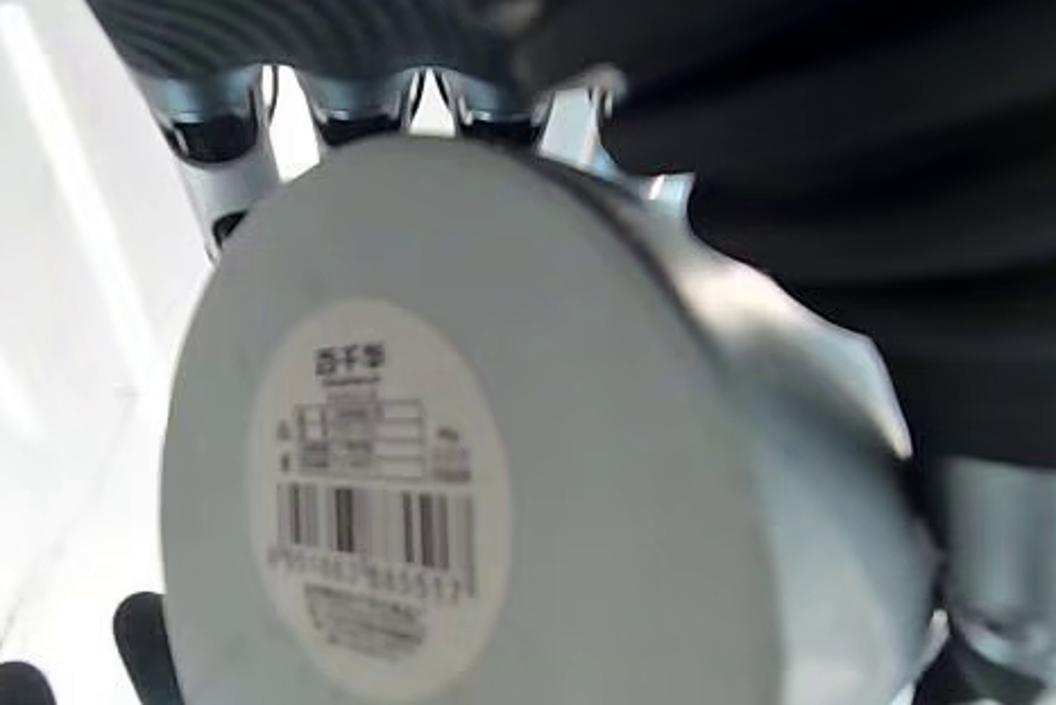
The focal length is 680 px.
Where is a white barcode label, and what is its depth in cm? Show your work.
Pixel: (379, 497)
Edges: (380, 302), (380, 701)
Apparent size = 701 - 302 = 399 px
Actual size ≈ 4.7 cm
Distance = focal length × actual size / apparent size = 680 × 4.7 / 399 = 8.0 cm
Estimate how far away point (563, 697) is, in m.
0.068
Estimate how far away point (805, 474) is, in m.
0.060
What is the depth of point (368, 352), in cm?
7.8
